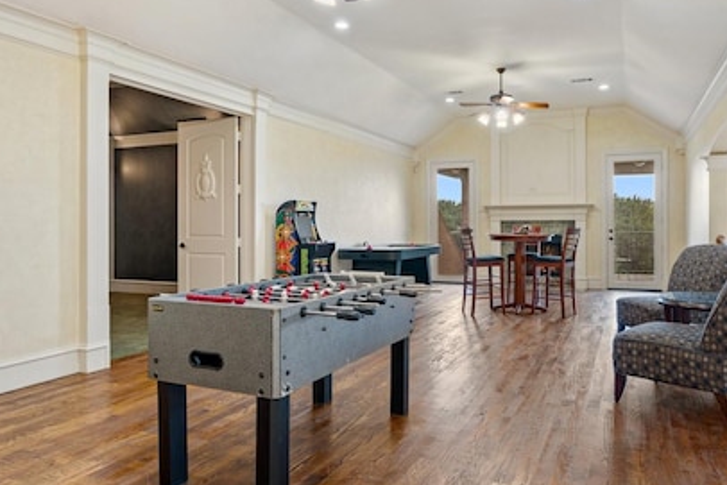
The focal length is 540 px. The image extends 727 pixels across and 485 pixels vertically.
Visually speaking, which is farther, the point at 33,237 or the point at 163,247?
the point at 163,247

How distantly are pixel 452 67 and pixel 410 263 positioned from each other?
10.9 ft

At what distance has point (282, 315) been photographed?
2152 millimetres

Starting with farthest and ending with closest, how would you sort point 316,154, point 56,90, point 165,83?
point 316,154 → point 165,83 → point 56,90

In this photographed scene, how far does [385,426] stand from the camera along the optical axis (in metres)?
3.10

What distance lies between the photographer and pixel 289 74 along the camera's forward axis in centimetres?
622

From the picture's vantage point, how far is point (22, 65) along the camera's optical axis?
4.03 metres

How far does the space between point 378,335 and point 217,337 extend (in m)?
0.91

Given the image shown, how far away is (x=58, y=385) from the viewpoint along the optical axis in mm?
4100

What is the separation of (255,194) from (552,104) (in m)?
5.28

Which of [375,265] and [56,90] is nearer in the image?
[56,90]

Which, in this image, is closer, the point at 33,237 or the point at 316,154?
the point at 33,237

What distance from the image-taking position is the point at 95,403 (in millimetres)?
3665

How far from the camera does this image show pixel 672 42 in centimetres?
460

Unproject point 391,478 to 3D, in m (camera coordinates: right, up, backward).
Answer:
(0.14, -1.06, -2.48)

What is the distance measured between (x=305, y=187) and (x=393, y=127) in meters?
2.40

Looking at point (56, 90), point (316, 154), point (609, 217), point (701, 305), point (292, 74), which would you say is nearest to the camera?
point (701, 305)

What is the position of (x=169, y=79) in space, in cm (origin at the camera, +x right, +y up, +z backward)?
(-173, 148, -513)

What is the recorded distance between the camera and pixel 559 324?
5823 millimetres

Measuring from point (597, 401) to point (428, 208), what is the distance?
23.4 ft

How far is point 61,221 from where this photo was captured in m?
4.33

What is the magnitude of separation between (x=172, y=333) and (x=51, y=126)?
104 inches

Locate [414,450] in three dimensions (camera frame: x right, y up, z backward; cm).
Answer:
(27, -105, -277)
